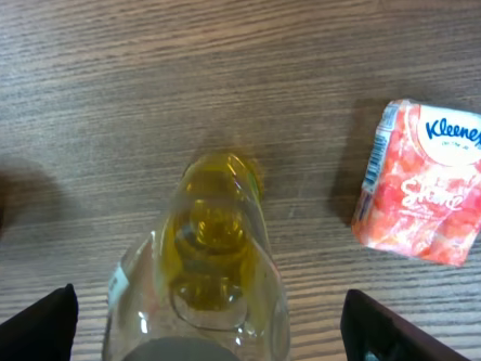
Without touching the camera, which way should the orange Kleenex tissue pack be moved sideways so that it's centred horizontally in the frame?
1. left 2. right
1.
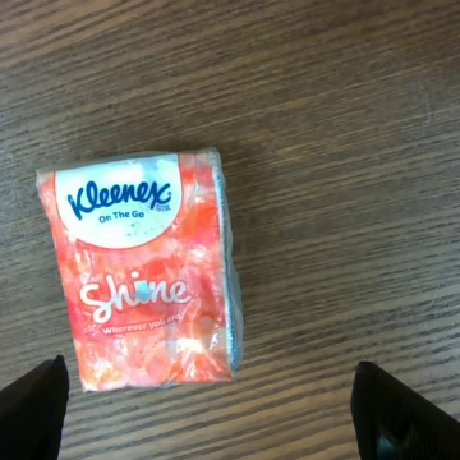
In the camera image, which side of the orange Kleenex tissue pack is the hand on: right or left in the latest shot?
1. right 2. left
1.
